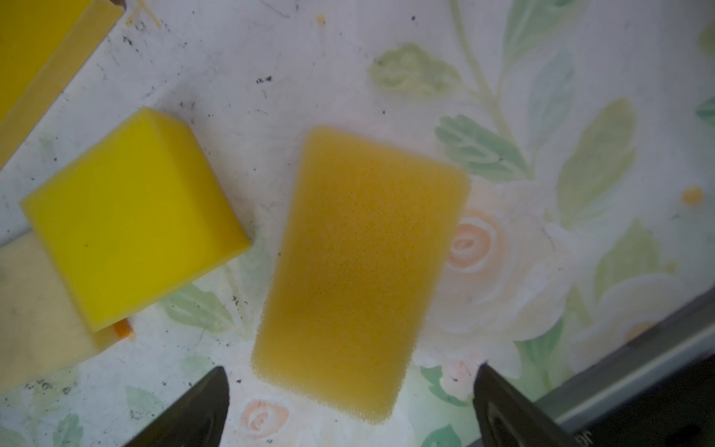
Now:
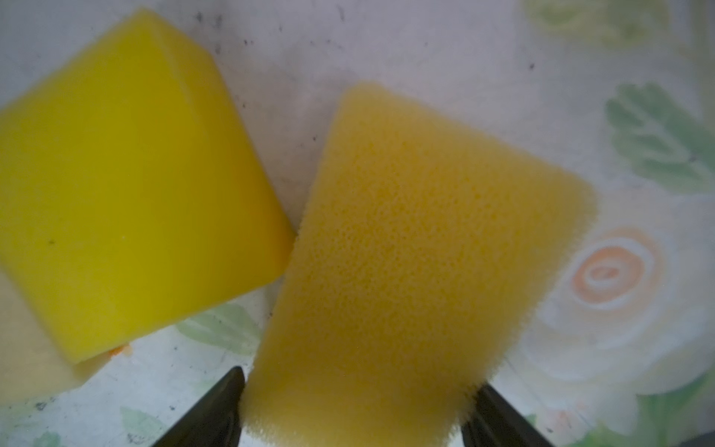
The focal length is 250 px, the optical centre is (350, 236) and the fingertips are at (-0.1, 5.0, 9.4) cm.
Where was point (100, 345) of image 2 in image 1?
[112, 315]
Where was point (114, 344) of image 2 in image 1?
[121, 313]
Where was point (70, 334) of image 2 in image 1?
[93, 308]
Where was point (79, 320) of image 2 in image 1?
[99, 297]
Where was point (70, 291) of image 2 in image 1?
[95, 276]
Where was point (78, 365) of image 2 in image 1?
[96, 334]
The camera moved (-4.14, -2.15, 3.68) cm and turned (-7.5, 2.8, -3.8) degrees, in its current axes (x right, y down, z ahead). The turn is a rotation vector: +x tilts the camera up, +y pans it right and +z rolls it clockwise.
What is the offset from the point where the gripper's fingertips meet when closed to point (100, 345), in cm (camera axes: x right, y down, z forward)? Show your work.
Same point in image 1: (112, 315)
Lens distortion: small
With the camera's turn undone = (112, 315) rotated by (7.5, -2.8, 3.8) degrees = (91, 267)
Disparity in y = 267 - 345 = -78 px
Pixels from centre = 267 - 236 = 31 px
Depth = (focal length × move down - pixels from centre × move ahead) / disparity = (250 × (-2.15) - 31 × 3.68) / (-78) = (-537.5 - 114.08) / (-78) = -651.58 / (-78) = 8.4 cm
Right of the camera ≈ -8.4 cm
Down from the camera ≈ 3.4 cm
From the fingertips = (right, down, depth) - fingertips = (-8.4, 3.4, 8.4) - (-0.1, 5.0, 9.4) = (-8.3, -1.6, -1.0) cm
Is that point where the fingertips would close? no
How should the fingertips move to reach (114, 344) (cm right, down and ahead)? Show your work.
Same point in image 1: (121, 313)
Lens distortion: small
With the camera's turn undone = (121, 313) rotated by (7.5, -2.8, 3.8) degrees = (101, 265)
Disparity in y = 265 - 344 = -79 px
Pixels from centre = 265 - 236 = 29 px
Depth = (focal length × move down - pixels from centre × move ahead) / disparity = (250 × (-2.15) - 29 × 3.68) / (-79) = (-537.5 - 106.72) / (-79) = -644.22 / (-79) = 8.2 cm
Right of the camera ≈ -7.7 cm
Down from the camera ≈ 3.3 cm
From the fingertips = (right, down, depth) - fingertips = (-7.7, 3.3, 8.2) - (-0.1, 5.0, 9.4) = (-7.6, -1.7, -1.2) cm
Is that point where the fingertips would close? no
